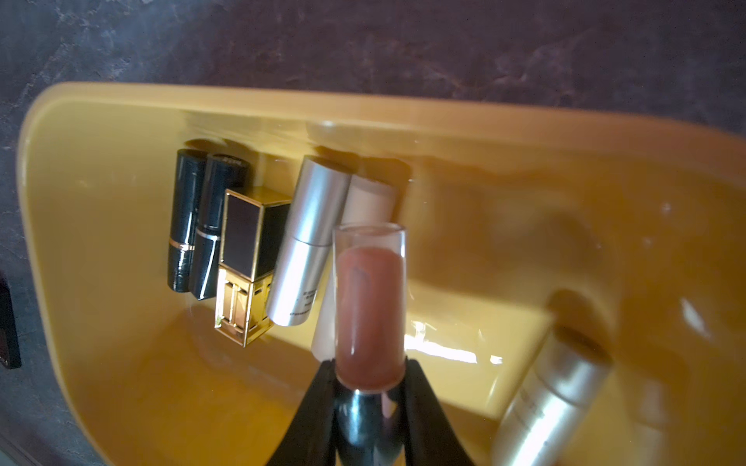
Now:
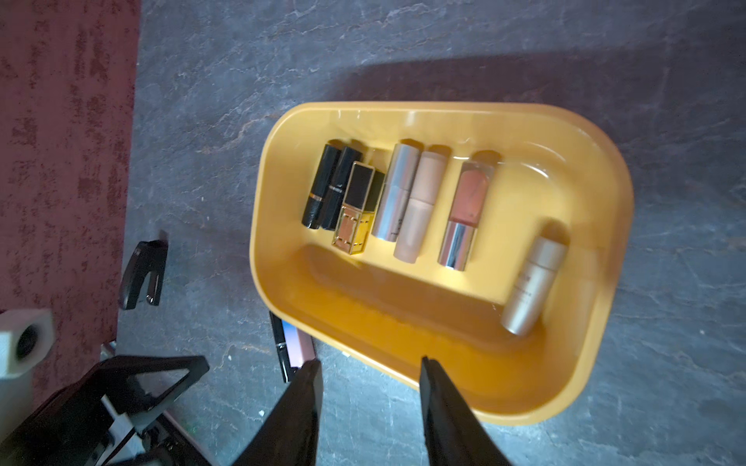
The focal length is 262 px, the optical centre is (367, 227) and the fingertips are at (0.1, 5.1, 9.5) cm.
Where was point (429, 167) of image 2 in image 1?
[365, 206]
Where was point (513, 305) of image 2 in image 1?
[511, 442]
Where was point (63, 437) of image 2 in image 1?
out of view
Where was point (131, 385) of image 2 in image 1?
out of view
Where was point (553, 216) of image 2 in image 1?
[583, 292]
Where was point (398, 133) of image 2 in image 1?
[307, 134]
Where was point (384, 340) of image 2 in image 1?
out of view
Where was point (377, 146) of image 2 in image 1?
[273, 153]
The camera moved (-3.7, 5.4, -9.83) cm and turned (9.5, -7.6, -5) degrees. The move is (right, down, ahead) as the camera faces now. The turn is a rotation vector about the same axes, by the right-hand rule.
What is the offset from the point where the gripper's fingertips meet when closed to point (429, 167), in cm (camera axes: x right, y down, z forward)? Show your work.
In image 1: (365, 206)
Lens distortion: small
Corrected for the turn = (365, 206) rotated by (-9.5, 7.6, 5) degrees = (400, 251)
Disparity in y = 251 − 167 = 84 px
Pixels from centre = 251 − 227 = 24 px
Depth = (focal length × move down − pixels from centre × move ahead) ÷ disparity = (262 × 5.4 − 24 × (-9.83)) ÷ 84 = (1414.8 − (-235.92)) ÷ 84 = 1650.72 ÷ 84 = 19.7 cm
Right of the camera ≈ 4.7 cm
Down from the camera ≈ -4.2 cm
Offset = (right, down, depth) − fingertips = (4.7, -4.2, 19.7) − (0.1, 5.1, 9.5) = (4.6, -9.3, 10.2) cm
Between the fingers? no
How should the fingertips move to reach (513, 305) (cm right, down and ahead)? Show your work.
In image 1: (511, 442)
Lens distortion: small
Corrected for the turn = (511, 442) rotated by (-9.5, 7.6, 5) degrees = (566, 573)
Disparity in y = 573 − 305 = 268 px
Pixels from centre = 573 − 227 = 346 px
Depth = (focal length × move down − pixels from centre × move ahead) ÷ disparity = (262 × 5.4 − 346 × (-9.83)) ÷ 268 = (1414.8 − (-3401.18)) ÷ 268 = 4815.98 ÷ 268 = 18.0 cm
Right of the camera ≈ 10.1 cm
Down from the camera ≈ 4.9 cm
Offset = (right, down, depth) − fingertips = (10.1, 4.9, 18.0) − (0.1, 5.1, 9.5) = (10.0, -0.2, 8.5) cm
Between the fingers? no
